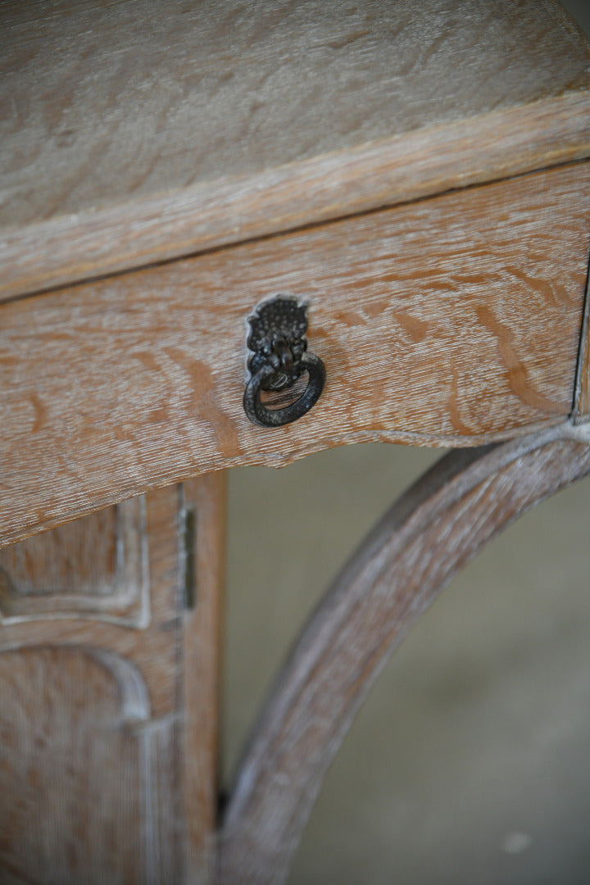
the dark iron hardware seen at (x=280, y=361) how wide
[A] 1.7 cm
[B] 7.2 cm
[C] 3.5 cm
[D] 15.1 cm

[C] 3.5 cm

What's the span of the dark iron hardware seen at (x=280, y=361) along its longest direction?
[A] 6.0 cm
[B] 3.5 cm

[A] 6.0 cm

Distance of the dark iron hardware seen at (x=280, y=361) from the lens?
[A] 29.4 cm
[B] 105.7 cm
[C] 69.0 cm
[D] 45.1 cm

[C] 69.0 cm

